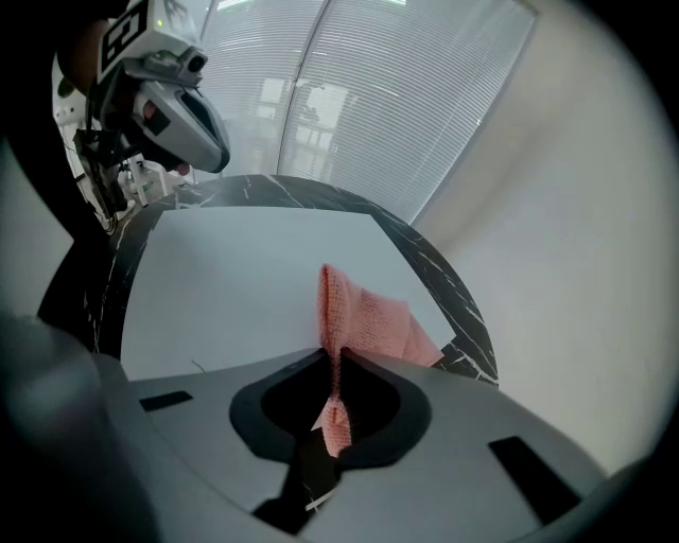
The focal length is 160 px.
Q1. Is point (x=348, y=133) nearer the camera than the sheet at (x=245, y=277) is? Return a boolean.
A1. false

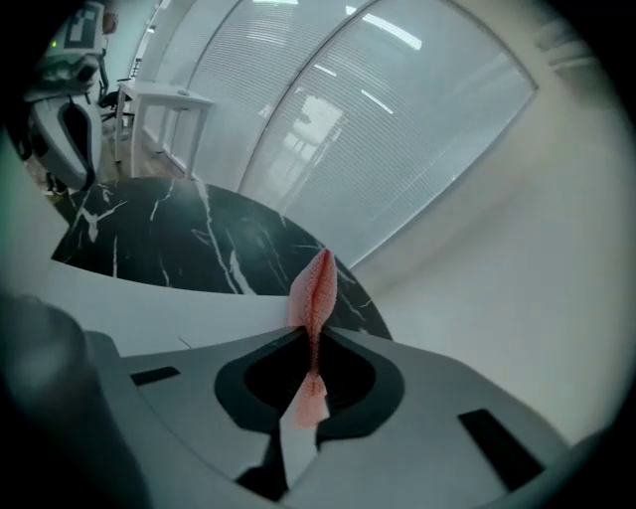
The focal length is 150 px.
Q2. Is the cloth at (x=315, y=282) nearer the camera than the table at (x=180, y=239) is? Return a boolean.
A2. true

